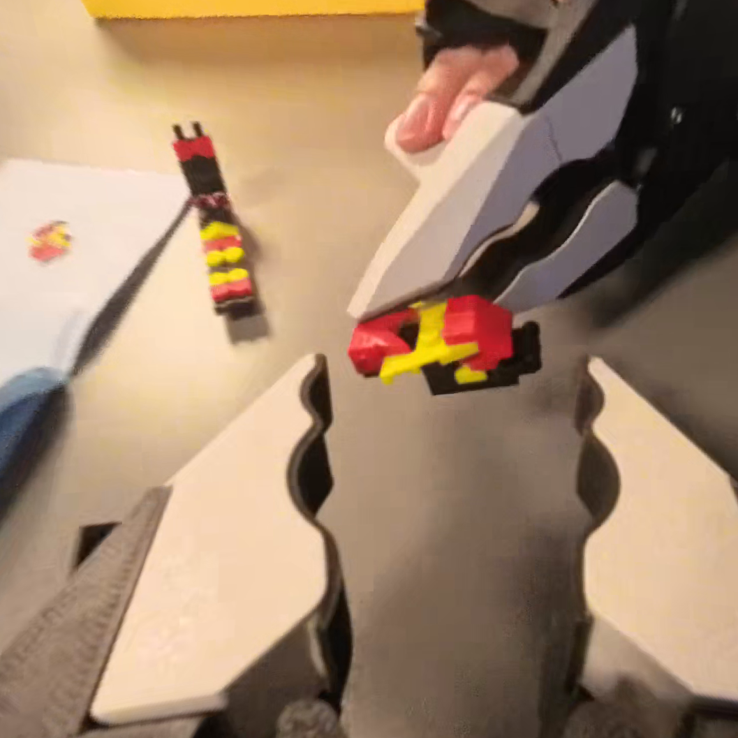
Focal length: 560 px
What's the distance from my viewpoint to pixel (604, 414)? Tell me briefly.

Looking through the camera, pixel (604, 414) is about 10.3 cm away.

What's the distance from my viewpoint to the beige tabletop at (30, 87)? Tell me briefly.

Looking through the camera, the beige tabletop at (30, 87) is about 39.5 cm away.

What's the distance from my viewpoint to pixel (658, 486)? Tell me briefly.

Looking through the camera, pixel (658, 486) is about 8.3 cm away.

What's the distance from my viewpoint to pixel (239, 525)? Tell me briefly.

Looking through the camera, pixel (239, 525) is about 8.6 cm away.

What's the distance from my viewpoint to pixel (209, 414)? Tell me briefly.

Looking through the camera, pixel (209, 414) is about 21.9 cm away.

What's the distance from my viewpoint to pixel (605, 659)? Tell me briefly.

Looking through the camera, pixel (605, 659) is about 6.3 cm away.

